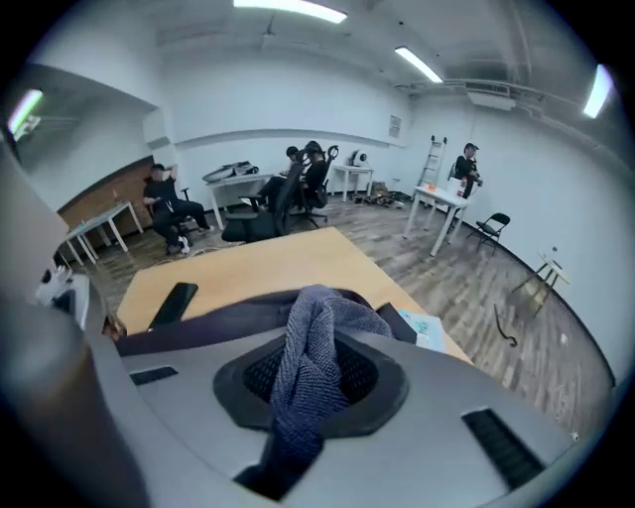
Does the camera see the spot at pixel (416, 240) from a shorter distance than the spot at pixel (396, 226)?
1) No 2) Yes
2)
Does the camera see the spot at pixel (420, 295) from a shorter distance than the spot at pixel (214, 227)?
1) No 2) Yes
2)
Does the camera see the spot at pixel (218, 182) from a shorter distance than the spot at pixel (410, 164)?
1) Yes 2) No
1)
Find the depth of the spot at pixel (235, 128).
1) 4.4ft 2) 10.1ft 3) 6.7ft
3)
What is the distance between the spot at pixel (396, 226) and the spot at pixel (235, 128), measured point to point?
1) 11.0ft 2) 2.6ft 3) 1.3ft 4) 5.4ft
1)
If you measured straight from the spot at pixel (218, 182) to the spot at pixel (410, 164) with a ruler, what would you get?
1) 9.1ft 2) 26.2ft 3) 15.4ft
3)
Say how far the spot at pixel (416, 240) is from the spot at pixel (214, 227).
1) 15.8ft 2) 23.4ft 3) 10.7ft 4) 7.3ft
3)
